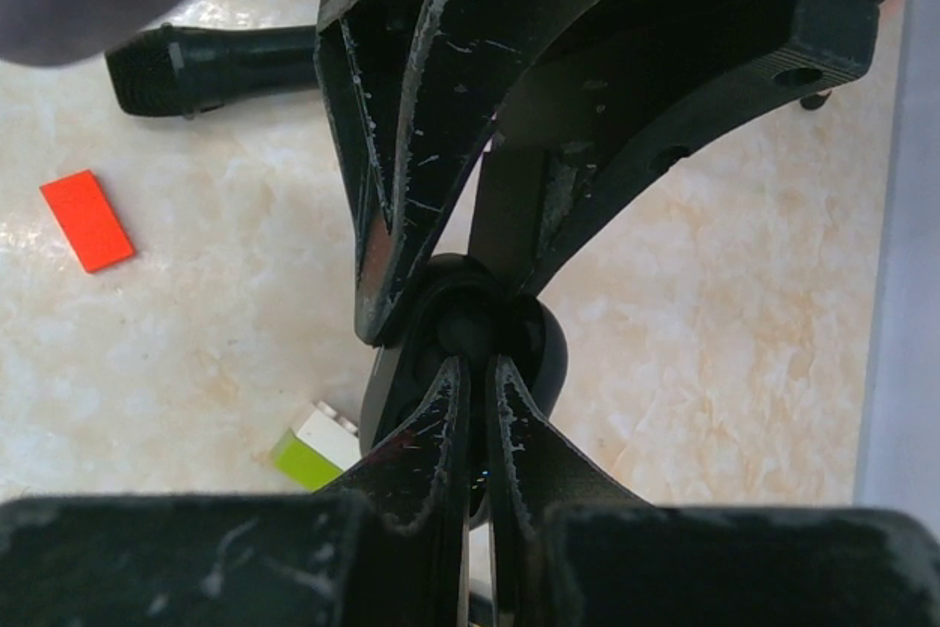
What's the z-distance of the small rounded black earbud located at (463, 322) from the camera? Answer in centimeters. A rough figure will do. 16 cm from the camera.
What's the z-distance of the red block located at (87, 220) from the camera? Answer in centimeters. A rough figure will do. 34 cm from the camera.
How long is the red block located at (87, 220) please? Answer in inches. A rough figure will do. Roughly 2 in at its longest.
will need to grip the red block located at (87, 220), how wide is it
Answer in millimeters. About 27 mm across.
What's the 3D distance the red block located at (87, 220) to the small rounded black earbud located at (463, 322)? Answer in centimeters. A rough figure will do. Just about 28 cm.
